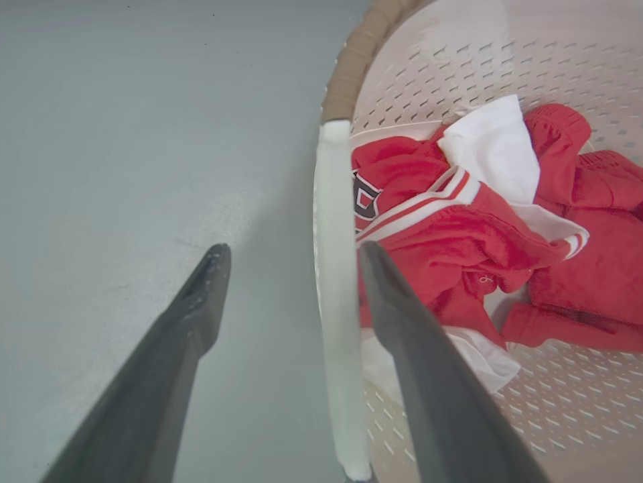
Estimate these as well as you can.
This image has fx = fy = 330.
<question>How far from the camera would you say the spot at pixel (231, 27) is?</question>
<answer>25.3 cm.</answer>
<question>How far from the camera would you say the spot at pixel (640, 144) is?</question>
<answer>25.1 cm.</answer>
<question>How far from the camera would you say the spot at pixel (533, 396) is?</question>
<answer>23.0 cm.</answer>
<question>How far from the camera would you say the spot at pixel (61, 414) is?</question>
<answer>25.8 cm.</answer>
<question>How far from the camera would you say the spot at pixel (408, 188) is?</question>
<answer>23.7 cm.</answer>
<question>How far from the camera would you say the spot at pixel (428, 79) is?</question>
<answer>20.2 cm.</answer>
